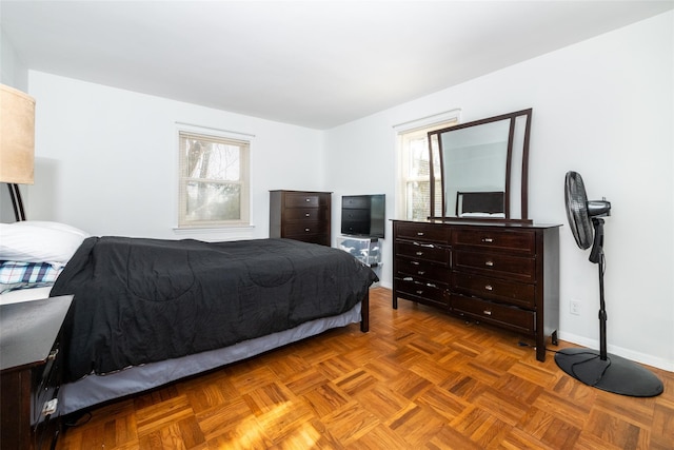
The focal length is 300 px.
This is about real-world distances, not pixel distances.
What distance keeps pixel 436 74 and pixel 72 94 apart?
383cm

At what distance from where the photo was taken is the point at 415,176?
150 inches

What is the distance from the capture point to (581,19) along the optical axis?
82.3 inches

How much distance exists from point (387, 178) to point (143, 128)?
10.2 ft

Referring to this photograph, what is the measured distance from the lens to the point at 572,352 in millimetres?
2219

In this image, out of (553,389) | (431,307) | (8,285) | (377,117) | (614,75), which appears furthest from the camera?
(377,117)

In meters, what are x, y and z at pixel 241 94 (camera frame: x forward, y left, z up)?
(3.53, 1.14, 1.56)

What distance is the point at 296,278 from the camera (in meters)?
2.16

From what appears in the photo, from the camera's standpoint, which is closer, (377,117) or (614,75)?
(614,75)

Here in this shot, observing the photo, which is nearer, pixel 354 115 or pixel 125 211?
pixel 125 211

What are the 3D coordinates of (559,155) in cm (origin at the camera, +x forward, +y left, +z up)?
(251, -189, 59)

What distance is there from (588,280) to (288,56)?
3.14 meters

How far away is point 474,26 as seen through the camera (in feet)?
7.14

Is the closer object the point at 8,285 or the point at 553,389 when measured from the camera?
the point at 8,285

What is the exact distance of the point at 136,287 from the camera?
5.26ft

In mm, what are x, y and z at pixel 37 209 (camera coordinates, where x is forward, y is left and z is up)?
(3029, 3070, 162)

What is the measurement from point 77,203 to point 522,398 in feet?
14.3

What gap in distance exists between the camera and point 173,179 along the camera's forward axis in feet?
12.4

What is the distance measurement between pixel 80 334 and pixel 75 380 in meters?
0.22

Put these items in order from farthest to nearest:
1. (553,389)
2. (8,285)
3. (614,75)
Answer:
(614,75) > (553,389) > (8,285)

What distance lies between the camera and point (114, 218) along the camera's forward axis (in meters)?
3.42

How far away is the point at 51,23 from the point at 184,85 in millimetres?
1176

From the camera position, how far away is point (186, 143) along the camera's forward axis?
398cm
